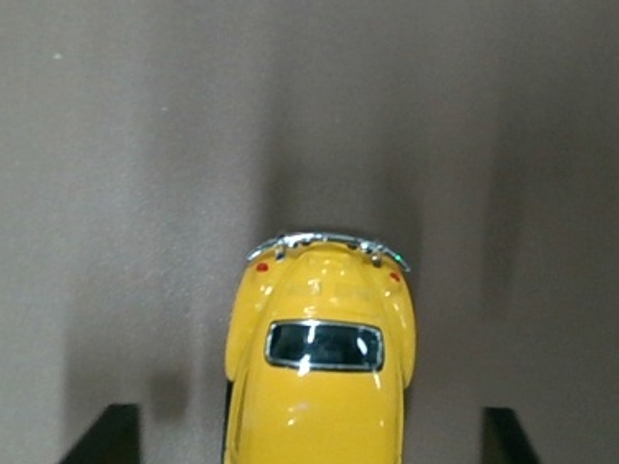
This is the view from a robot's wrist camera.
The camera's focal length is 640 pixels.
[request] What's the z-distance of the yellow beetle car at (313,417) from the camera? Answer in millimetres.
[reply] 135 mm
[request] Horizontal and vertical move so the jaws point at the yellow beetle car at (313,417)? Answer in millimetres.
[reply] Right 2 mm, up 15 mm
